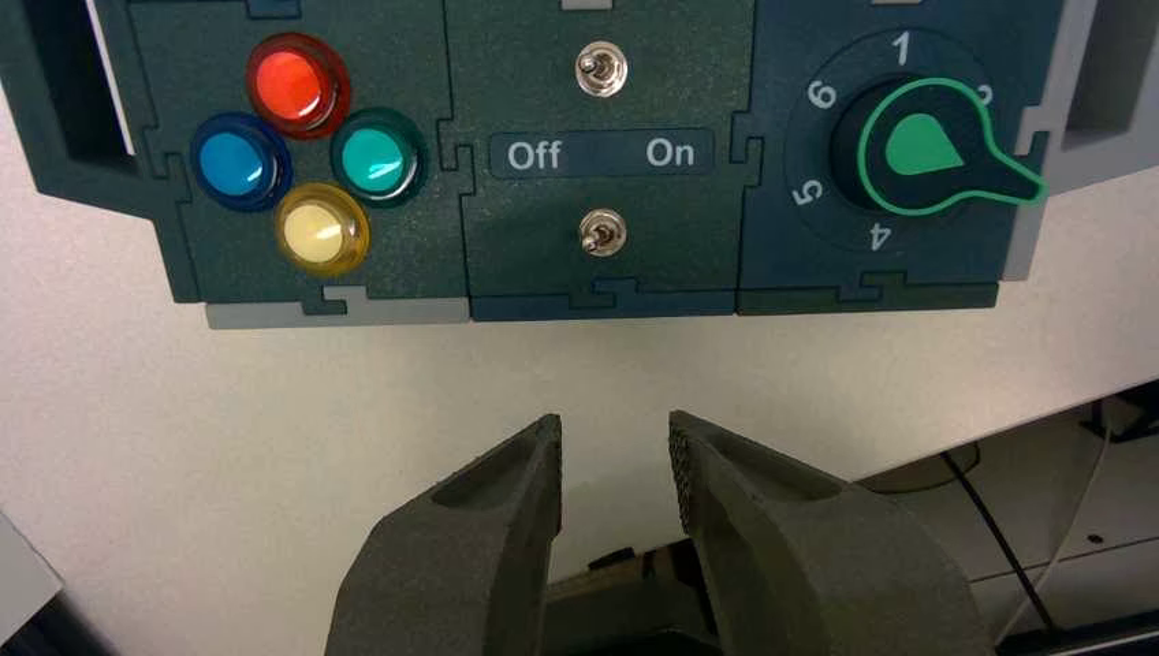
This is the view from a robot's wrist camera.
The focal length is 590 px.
The green knob seen at [930, 151] stays put; if you carried the bottom switch seen at [600, 231] there, would you move it right or left across the image?
Answer:
right
Is the bottom switch seen at [600, 231] too wide to fit between gripper fingers that open to 4 centimetres?
Answer:
no
